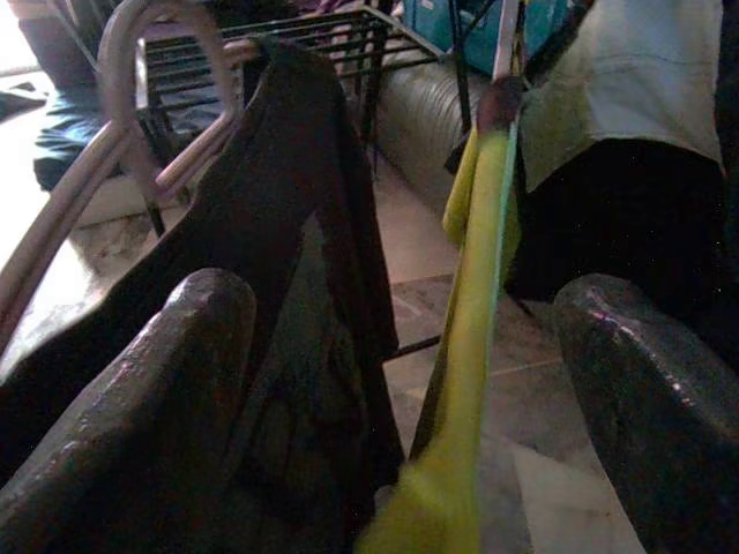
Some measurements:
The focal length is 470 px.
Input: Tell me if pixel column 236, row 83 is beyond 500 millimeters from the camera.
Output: no
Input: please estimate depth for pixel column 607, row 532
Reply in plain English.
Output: 689 millimeters or so.
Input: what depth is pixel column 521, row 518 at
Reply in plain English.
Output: Looks like 706 millimeters.
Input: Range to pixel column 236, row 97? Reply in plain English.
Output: 203 millimeters or so.
